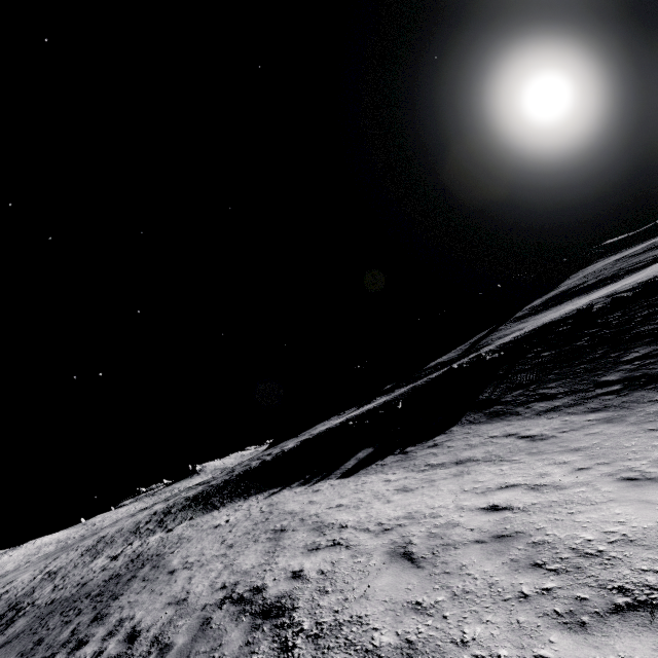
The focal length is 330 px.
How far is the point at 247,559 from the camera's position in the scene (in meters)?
8.99

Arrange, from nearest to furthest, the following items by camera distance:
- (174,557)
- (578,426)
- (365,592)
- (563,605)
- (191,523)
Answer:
(563,605) → (365,592) → (578,426) → (174,557) → (191,523)

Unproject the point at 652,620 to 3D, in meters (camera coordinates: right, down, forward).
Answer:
(2.80, 2.52, 2.85)

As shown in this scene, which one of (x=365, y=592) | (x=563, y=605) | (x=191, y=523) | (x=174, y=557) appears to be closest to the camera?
(x=563, y=605)

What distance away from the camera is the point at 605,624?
299 centimetres

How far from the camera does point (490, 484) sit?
24.4 feet

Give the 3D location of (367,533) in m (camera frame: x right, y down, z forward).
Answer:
(0.87, 4.60, 7.42)

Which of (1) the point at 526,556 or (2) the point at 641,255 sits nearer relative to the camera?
(1) the point at 526,556

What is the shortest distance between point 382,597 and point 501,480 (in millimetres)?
4137

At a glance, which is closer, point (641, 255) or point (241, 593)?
point (241, 593)

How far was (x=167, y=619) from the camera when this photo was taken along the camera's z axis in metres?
7.37

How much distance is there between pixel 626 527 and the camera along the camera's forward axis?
4160 millimetres

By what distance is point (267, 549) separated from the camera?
9.12 m

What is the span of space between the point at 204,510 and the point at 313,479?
960 centimetres

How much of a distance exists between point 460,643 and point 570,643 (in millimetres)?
1039

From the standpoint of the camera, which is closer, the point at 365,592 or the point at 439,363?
the point at 365,592

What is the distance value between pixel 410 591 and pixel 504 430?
8.17 meters

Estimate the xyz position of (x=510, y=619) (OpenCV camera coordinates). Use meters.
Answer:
(1.92, 3.07, 3.47)

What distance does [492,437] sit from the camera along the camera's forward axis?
11016 millimetres

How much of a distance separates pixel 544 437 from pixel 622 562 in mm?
6290

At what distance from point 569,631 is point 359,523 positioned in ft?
18.8

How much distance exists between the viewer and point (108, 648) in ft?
24.0

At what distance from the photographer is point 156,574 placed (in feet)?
38.5
